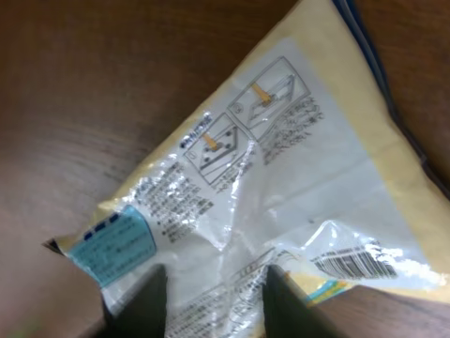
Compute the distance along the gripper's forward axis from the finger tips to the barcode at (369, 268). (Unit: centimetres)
2.4
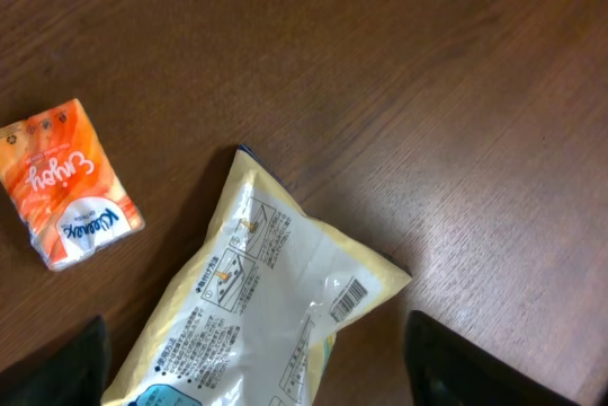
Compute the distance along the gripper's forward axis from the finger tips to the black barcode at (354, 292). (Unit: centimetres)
9.1
